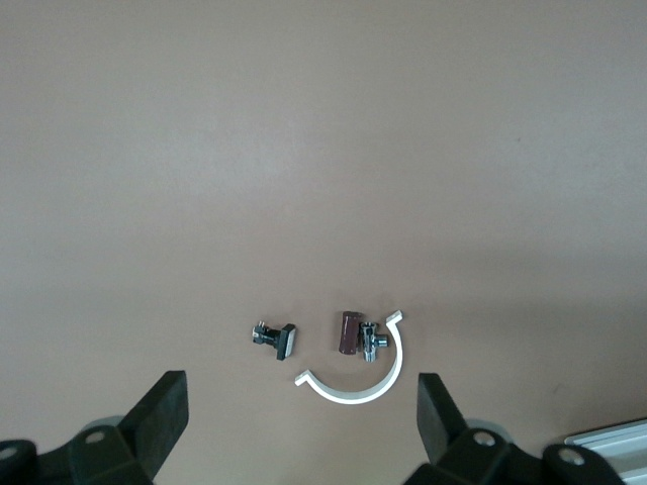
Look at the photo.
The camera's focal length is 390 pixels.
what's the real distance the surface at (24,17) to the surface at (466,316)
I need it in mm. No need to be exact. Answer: Roughly 822 millimetres.
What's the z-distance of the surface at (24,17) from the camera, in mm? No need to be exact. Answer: Roughly 603 millimetres.
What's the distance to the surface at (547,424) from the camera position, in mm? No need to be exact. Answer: The camera is 610 millimetres from the surface at (547,424).
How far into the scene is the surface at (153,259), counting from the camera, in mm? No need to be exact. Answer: Roughly 635 millimetres from the viewpoint.
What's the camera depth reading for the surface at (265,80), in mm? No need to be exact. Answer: Its depth is about 584 millimetres.
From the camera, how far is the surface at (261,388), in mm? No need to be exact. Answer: About 645 millimetres.
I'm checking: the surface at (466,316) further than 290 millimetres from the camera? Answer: Yep.
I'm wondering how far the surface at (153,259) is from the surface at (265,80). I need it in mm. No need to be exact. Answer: That's roughly 334 millimetres.
